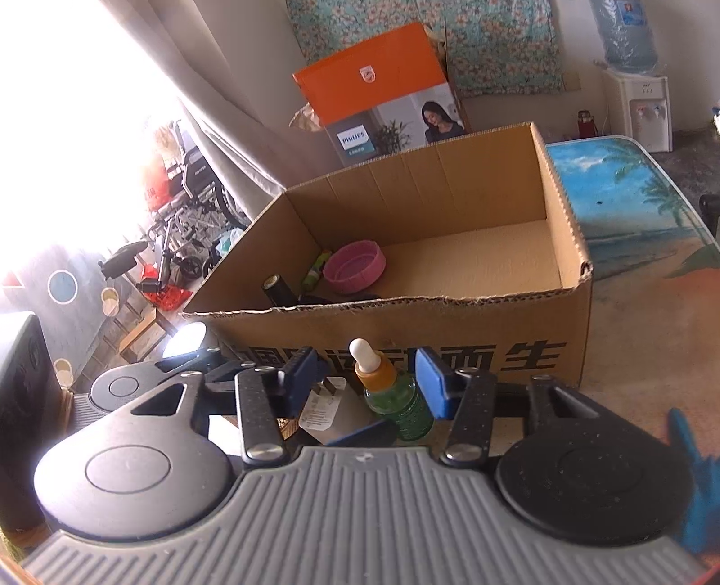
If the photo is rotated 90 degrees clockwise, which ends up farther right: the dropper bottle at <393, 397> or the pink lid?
the pink lid
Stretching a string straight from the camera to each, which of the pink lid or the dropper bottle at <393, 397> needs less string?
the dropper bottle
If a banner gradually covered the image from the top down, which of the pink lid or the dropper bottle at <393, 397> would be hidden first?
the pink lid
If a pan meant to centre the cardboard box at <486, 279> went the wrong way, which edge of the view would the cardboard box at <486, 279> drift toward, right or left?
right
